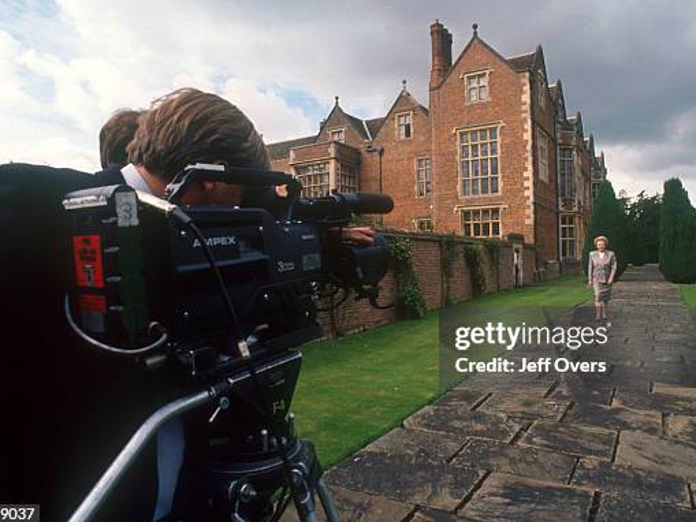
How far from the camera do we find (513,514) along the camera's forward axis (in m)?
2.14

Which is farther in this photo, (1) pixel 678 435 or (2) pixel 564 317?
(2) pixel 564 317

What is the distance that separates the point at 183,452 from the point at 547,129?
78.0 ft

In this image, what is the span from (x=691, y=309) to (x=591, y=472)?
8732 mm

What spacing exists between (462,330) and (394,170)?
17.1 metres

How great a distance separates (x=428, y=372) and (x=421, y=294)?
467 centimetres

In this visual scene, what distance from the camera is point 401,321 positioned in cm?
875

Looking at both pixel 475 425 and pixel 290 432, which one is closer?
pixel 290 432

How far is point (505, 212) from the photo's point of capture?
19.9m

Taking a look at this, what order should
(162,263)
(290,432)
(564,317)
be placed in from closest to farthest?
(162,263) → (290,432) → (564,317)

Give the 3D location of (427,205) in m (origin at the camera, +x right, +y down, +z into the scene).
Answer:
(4.08, -2.85, 22.62)

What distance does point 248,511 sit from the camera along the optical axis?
3.50ft

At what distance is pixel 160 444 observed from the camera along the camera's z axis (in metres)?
1.07

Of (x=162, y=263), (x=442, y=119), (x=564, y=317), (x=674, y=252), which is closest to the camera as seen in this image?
(x=162, y=263)

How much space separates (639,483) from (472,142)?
1988 cm

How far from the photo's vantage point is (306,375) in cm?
488

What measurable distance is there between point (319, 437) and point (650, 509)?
1.94 m

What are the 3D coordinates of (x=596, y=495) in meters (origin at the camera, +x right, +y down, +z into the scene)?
(1.29, 1.21, 2.27)

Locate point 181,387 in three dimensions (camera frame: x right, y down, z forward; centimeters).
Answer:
(-35, 26, 95)

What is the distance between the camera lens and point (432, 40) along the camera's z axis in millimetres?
21277

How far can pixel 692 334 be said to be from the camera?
21.9ft

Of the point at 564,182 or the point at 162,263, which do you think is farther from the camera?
the point at 564,182

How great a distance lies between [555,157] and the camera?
22195mm
